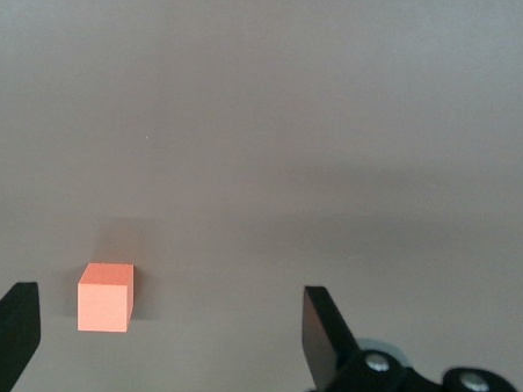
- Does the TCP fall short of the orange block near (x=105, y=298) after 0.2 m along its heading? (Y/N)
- Y
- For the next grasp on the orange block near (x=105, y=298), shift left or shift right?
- Left
